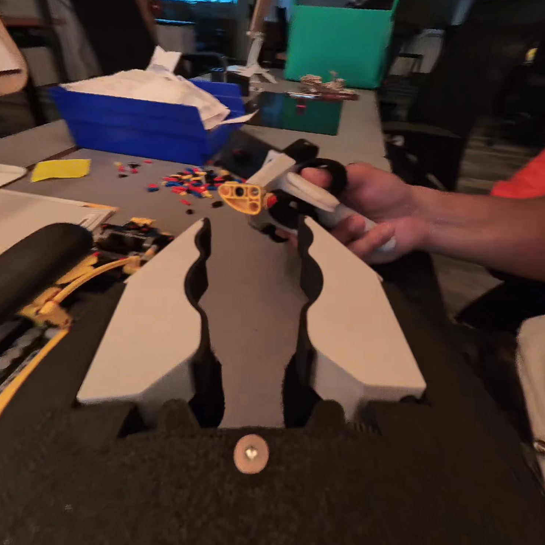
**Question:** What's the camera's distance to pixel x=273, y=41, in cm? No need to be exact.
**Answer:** Estimated at 323 centimetres.

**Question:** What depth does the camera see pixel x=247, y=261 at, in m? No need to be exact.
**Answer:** I'd say 0.33 metres.

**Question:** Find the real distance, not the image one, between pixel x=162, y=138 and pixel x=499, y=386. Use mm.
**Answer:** About 554 millimetres, straight-line.

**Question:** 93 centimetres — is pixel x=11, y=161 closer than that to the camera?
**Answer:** Yes.

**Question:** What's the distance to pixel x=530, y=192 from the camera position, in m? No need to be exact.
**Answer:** Looks like 1.87 metres.

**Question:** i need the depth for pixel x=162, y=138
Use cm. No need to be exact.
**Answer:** Roughly 48 centimetres from the viewpoint.

